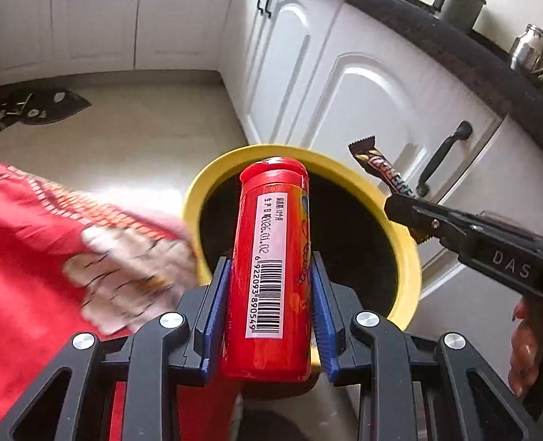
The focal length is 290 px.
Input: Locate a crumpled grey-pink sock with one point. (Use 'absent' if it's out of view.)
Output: absent
Input: Range to the yellow bin at pixel (401, 255)? (Use 'absent' if it's out of view.)
Output: roughly 33.0 centimetres
Input: Going by depth from the camera, is the white cabinets at pixel (342, 103) the nearer one relative to pixel (218, 149)? Reply YES or NO. (Use 'absent' if it's out of view.)
Output: YES
Input: For my depth test, please say which of pixel (241, 167) and the dark snack wrapper is the farther object. (Use 'absent' if it's out of view.)
Output: pixel (241, 167)
Input: Find a red canister and give the pixel. (Use 'absent' if it's out of view.)
Output: (269, 269)
Input: Can you tell how far pixel (334, 23) is from the camera?
Output: roughly 48.5 centimetres
